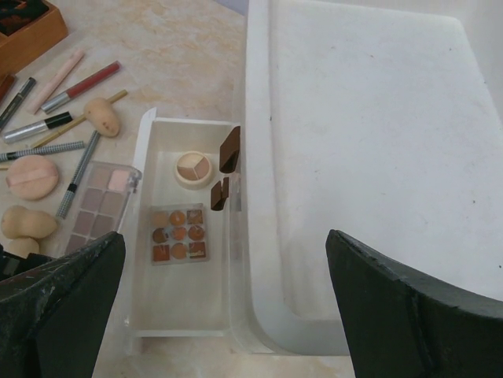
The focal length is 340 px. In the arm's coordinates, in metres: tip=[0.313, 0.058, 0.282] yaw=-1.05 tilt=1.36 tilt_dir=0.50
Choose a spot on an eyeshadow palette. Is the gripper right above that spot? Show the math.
Eyeshadow palette: at (177, 228)
Going straight down, the gripper lands at: (199, 320)
Error right in the image ≈ -0.033 m
Error up in the image ≈ 0.102 m
Image right, in the arm's axes = (cos(yaw), sin(yaw)) = (cos(-1.05), sin(-1.05)) = (0.498, -0.867)
Image up, in the arm's axes = (-sin(yaw), cos(yaw)) = (0.867, 0.498)
Move = error right × image right + error up × image up = -0.033 × (0.498, -0.867) + 0.102 × (0.867, 0.498) = (0.072, 0.079) m
Target = tip + move = (0.313, 0.058) + (0.072, 0.079) = (0.385, 0.137) m
Distance to move = √(0.072² + 0.079²) = 0.107 m
Lined up (within 0.02 m)? 0.107 ≥ 0.02, so no
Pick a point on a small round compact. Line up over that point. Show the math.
Small round compact: at (193, 171)
Going straight down, the gripper lands at: (199, 320)
Error right in the image ≈ -0.018 m
Error up in the image ≈ 0.178 m
Image right, in the arm's axes = (cos(yaw), sin(yaw)) = (cos(-1.05), sin(-1.05)) = (0.498, -0.867)
Image up, in the arm's axes = (-sin(yaw), cos(yaw)) = (0.867, 0.498)
Move = error right × image right + error up × image up = -0.018 × (0.498, -0.867) + 0.178 × (0.867, 0.498) = (0.145, 0.104) m
Target = tip + move = (0.313, 0.058) + (0.145, 0.104) = (0.458, 0.162) m
Distance to move = √(0.145² + 0.104²) = 0.178 m
Lined up to begin with (within 0.02 m)? 0.178 ≥ 0.02, so no
